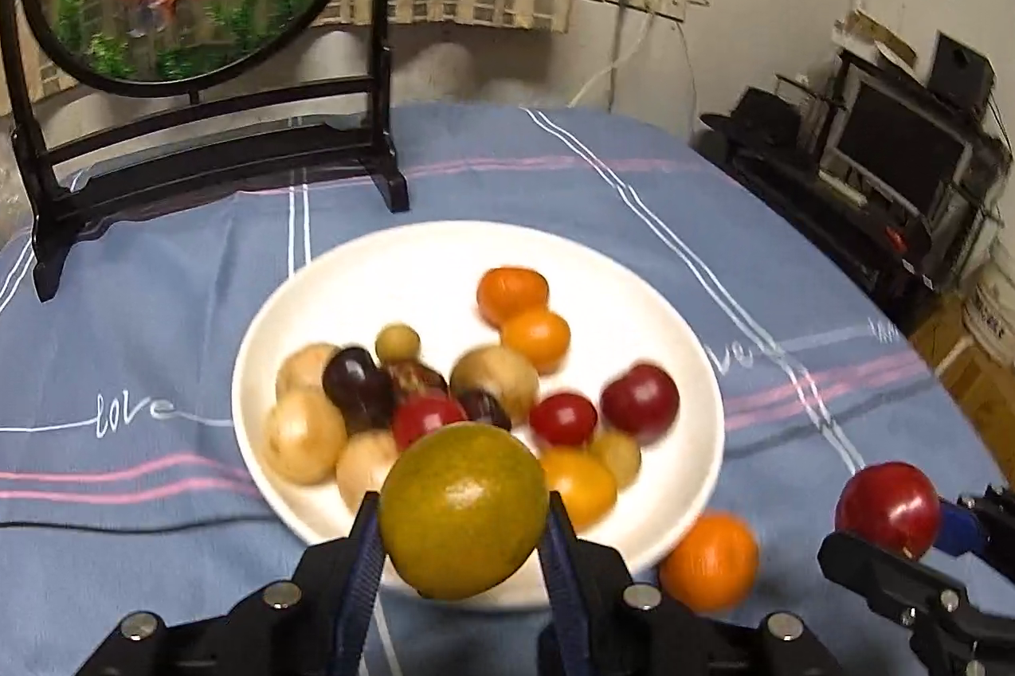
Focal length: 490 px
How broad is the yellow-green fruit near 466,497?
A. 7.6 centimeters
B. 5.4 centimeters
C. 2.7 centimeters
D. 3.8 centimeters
D
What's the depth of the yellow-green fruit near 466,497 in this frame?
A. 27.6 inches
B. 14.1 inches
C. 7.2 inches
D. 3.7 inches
D
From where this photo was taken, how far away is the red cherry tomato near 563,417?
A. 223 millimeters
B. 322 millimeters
A
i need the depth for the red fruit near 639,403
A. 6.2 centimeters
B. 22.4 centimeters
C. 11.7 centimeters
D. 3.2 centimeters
B
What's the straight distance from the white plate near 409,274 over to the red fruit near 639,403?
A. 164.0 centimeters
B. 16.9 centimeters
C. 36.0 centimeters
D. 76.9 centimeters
B
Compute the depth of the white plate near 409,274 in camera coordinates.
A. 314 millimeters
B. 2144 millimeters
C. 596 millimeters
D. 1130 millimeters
A
